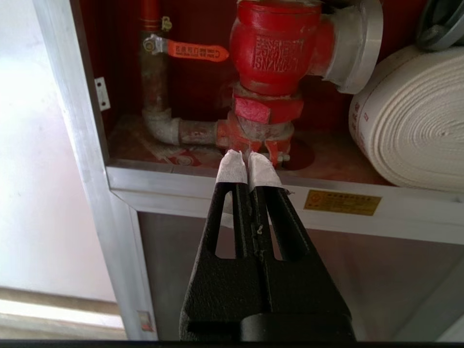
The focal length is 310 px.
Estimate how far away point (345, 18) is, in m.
0.339
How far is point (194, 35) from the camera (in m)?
0.452
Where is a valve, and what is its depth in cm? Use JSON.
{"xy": [280, 46], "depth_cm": 33.8}
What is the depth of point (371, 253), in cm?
46.9
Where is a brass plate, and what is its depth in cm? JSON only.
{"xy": [341, 203], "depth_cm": 41.1}
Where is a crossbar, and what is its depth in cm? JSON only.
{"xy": [415, 212], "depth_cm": 40.6}
